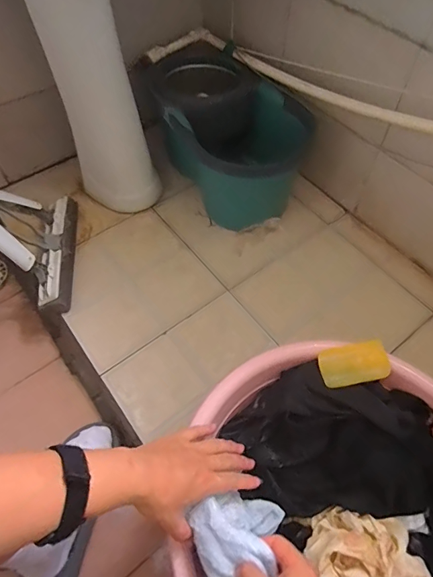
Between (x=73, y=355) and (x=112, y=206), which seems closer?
(x=73, y=355)

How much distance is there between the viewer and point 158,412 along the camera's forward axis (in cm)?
72.3

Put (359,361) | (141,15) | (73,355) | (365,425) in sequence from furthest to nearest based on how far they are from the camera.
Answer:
1. (141,15)
2. (73,355)
3. (359,361)
4. (365,425)

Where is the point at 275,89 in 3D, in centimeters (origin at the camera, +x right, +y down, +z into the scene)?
(12.6, -42.3, 84.3)

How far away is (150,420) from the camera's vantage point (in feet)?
2.35

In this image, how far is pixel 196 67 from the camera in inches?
35.80

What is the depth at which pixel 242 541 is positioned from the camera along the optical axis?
0.42 m

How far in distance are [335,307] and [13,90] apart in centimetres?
80.7

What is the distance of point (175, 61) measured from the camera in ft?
3.02

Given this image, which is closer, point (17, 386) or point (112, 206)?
point (17, 386)

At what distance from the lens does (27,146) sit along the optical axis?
1028 millimetres

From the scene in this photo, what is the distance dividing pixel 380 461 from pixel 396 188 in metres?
0.58

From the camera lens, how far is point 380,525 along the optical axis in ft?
1.60

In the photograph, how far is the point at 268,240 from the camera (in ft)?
2.90

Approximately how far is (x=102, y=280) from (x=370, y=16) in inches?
26.91

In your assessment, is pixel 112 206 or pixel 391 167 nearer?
pixel 391 167

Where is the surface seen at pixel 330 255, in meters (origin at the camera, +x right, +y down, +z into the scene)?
(0.251, -0.072, 0.880)

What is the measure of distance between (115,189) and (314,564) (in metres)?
0.77

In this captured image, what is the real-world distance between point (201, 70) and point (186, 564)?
35.99 inches

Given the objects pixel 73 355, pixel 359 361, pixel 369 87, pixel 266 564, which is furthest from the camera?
pixel 73 355

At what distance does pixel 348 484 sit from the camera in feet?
1.66

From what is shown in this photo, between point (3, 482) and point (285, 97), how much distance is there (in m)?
0.82

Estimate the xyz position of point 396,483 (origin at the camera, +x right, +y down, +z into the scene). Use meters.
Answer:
(0.226, 0.244, 0.508)
